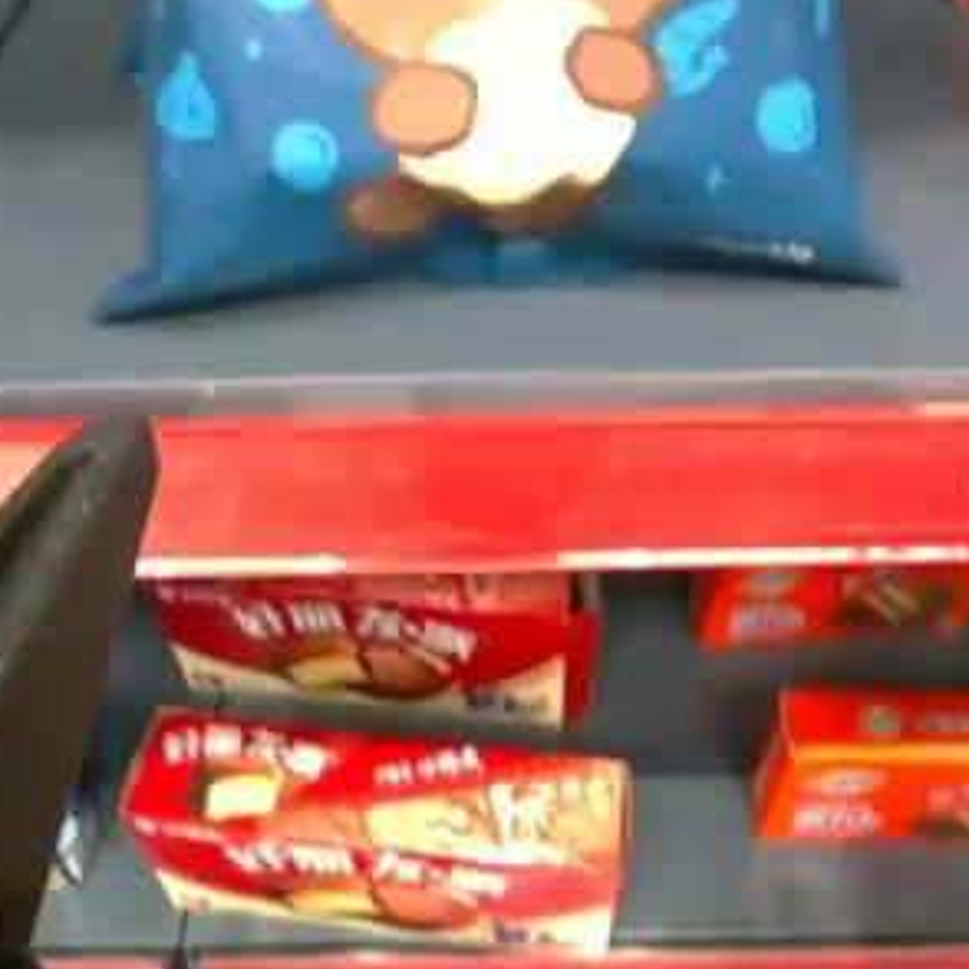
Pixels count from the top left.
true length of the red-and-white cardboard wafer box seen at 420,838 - 0.238 m
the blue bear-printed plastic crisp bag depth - 0.232 m
